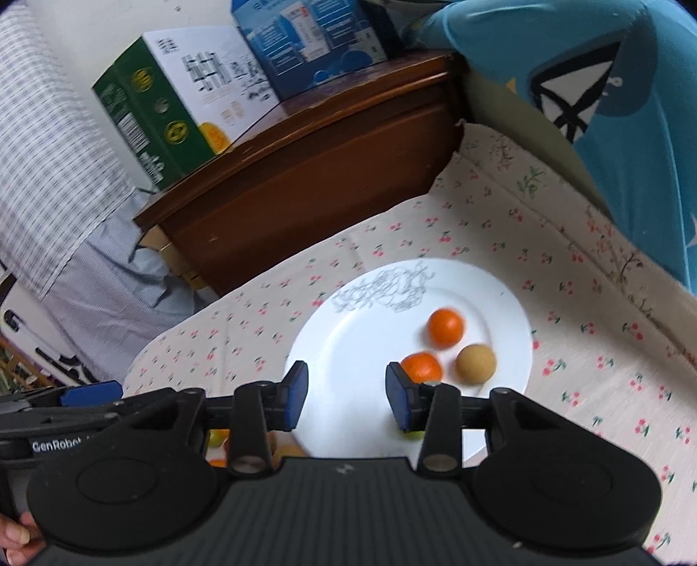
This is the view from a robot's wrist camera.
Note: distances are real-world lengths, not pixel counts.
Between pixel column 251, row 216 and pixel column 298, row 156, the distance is 110 millimeters.
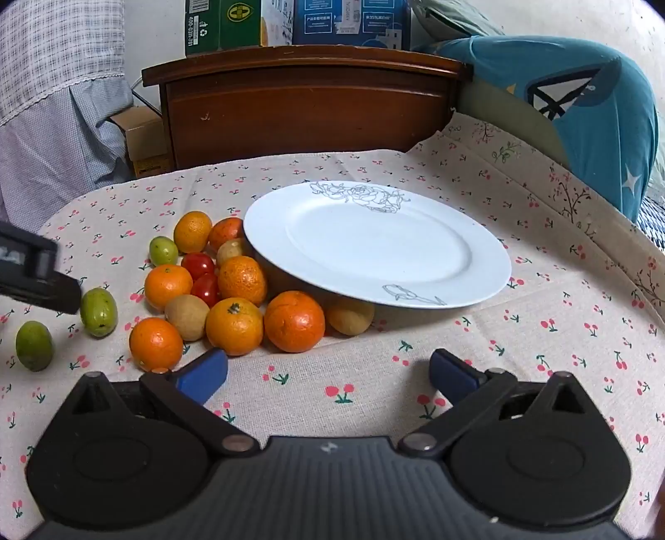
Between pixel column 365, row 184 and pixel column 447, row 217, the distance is 92 millimeters.
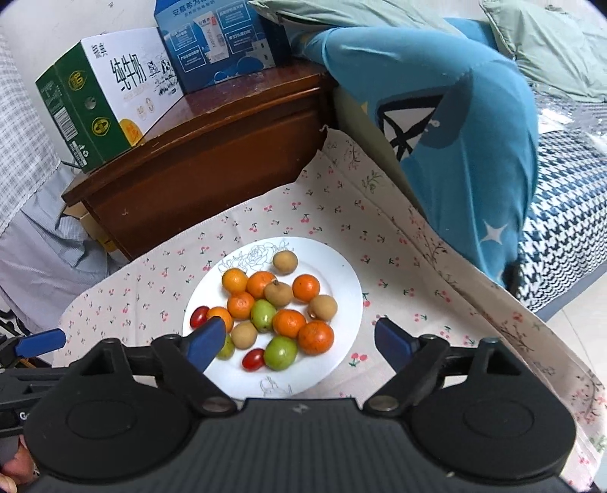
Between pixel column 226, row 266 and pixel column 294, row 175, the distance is 204 millimeters.
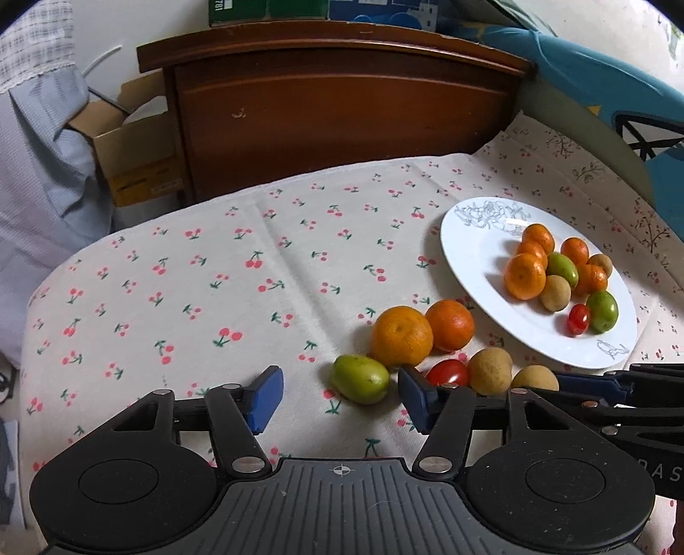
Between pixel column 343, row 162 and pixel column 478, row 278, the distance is 235 millimeters.
